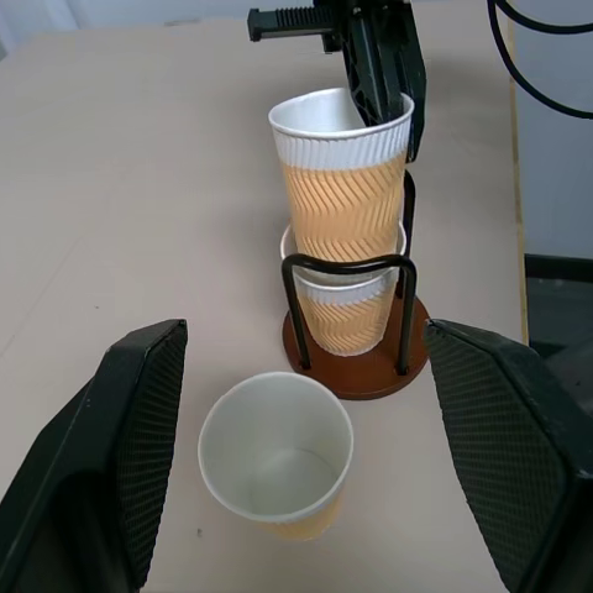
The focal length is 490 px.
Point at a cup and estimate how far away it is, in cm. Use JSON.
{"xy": [342, 166], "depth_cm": 21.5}
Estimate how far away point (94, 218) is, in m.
0.497
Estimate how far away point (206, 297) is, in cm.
40.2
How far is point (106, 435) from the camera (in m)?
0.064
